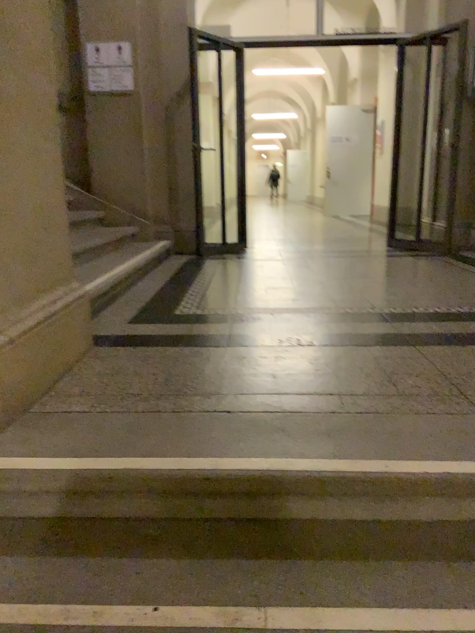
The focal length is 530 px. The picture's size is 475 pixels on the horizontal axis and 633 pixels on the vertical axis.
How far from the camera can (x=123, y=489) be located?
1331mm

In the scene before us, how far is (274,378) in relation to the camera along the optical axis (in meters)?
1.88

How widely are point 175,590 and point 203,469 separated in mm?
274

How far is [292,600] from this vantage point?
3.55ft

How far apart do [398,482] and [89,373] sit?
119 centimetres

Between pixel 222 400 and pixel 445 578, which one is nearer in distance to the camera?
pixel 445 578

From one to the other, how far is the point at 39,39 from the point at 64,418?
1.32 m

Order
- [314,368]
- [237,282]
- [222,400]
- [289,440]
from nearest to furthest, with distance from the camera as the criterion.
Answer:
[289,440] → [222,400] → [314,368] → [237,282]

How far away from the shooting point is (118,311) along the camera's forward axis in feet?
9.82

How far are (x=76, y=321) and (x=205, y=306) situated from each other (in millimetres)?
1041

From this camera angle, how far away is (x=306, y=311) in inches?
114

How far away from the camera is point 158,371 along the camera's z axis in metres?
1.98

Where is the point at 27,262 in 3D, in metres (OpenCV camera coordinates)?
(-0.70, -0.16, 1.75)

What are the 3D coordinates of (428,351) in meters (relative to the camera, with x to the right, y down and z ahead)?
(0.79, 0.17, 2.15)

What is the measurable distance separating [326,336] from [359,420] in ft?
2.91

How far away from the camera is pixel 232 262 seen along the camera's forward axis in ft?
15.0

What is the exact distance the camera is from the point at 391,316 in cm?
273

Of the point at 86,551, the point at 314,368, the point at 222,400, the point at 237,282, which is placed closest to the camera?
the point at 86,551

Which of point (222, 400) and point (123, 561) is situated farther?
point (222, 400)

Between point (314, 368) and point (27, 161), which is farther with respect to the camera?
point (314, 368)

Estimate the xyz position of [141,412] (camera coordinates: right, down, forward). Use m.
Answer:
(-0.29, 0.32, 1.62)

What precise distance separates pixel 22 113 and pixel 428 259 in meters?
3.52

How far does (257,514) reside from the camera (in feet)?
4.44
